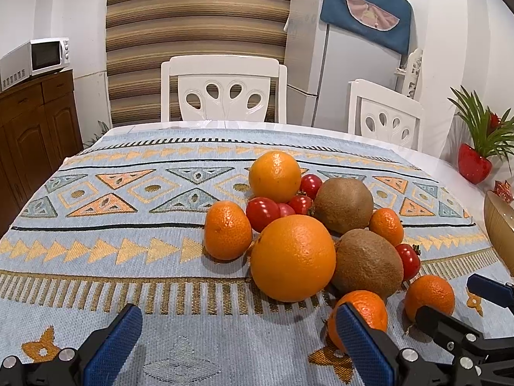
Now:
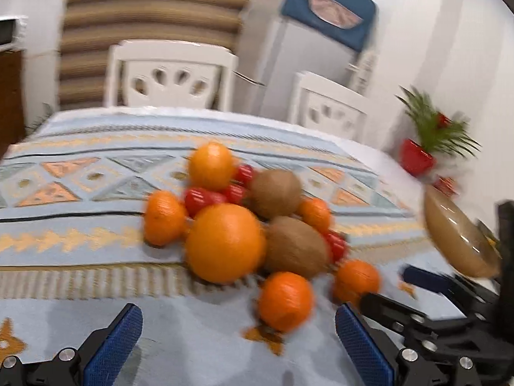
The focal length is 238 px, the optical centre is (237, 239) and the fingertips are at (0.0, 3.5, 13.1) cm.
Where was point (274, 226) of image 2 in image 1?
[345, 238]
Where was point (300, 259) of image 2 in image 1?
[373, 274]
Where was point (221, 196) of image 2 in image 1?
[287, 207]
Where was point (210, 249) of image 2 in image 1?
[278, 263]
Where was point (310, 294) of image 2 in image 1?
[383, 313]
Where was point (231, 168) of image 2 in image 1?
[296, 177]
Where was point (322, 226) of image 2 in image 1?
[395, 237]
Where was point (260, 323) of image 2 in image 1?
[328, 345]
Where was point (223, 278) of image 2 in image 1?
[292, 295]
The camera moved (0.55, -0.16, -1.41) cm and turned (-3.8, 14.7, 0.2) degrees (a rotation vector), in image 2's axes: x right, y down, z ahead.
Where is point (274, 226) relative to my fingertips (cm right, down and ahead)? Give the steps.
Match in image 1: (345, 238)
Lens distortion: small
Corrected for the turn = (345, 238) rotated by (3.8, -14.7, -0.2) degrees = (278, 223)
Parallax in x = 278 − 274 = 4 px, too small to triangulate
Depth ≈ 18.1 cm
Right of the camera = (x − centre x) × depth / focal length = (274 − 237) × 18.1 / 238 = 2.8 cm
Down from the camera = (y − centre y) × depth / focal length = (226 − 239) × 18.1 / 238 = -1.0 cm
From the fingertips = (right, down, depth) − fingertips = (2.8, -1.0, 18.1) − (0.0, 3.5, 13.1) = (2.8, -4.5, 5.0) cm
Between the fingers? no
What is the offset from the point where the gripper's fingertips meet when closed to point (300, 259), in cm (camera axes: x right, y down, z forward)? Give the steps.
Match in image 1: (373, 274)
Lens distortion: too large to triangulate
Depth ≈ 16.9 cm
Right of the camera = (x − centre x) × depth / focal length = (300 − 237) × 16.9 / 238 = 4.5 cm
Down from the camera = (y − centre y) × depth / focal length = (259 − 239) × 16.9 / 238 = 1.4 cm
From the fingertips = (right, down, depth) − fingertips = (4.5, 1.4, 16.9) − (0.0, 3.5, 13.1) = (4.5, -2.1, 3.8) cm
Between the fingers? no
